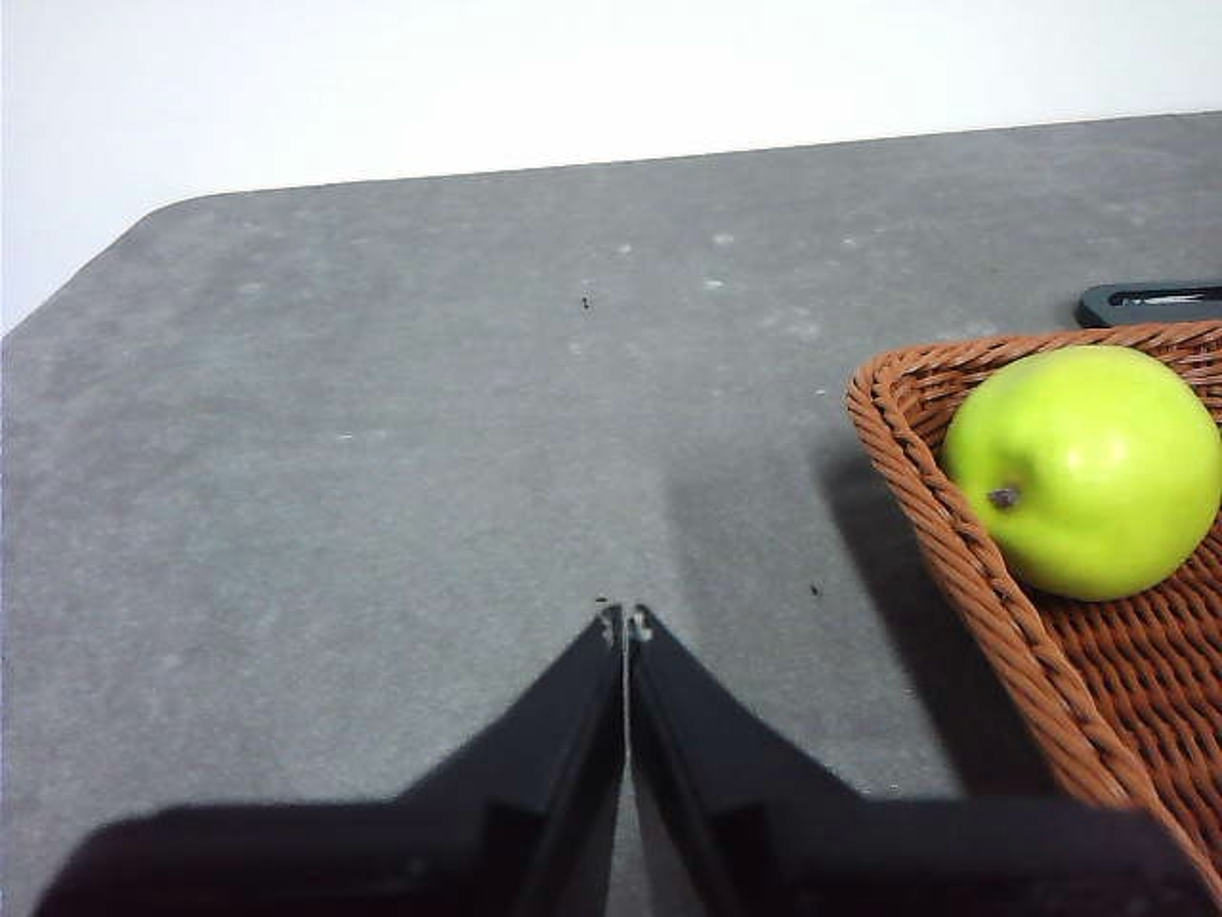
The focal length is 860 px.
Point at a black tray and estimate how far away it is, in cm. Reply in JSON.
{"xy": [1150, 304], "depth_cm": 44.7}
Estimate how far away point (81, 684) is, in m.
0.282
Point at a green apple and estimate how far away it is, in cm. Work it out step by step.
Location: (1087, 469)
Edges: (1017, 362), (1172, 573)
Size in the image = sqrt((1172 - 1017)^2 + (573 - 362)^2) = 262 px
Physical size ≈ 7.1 cm
Distance = focal length * physical size / size in the image = 860 * 7.1 / 262 = 23.3 cm
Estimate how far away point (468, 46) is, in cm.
65.0
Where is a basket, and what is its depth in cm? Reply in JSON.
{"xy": [955, 554], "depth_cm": 21.3}
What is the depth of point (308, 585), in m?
0.314
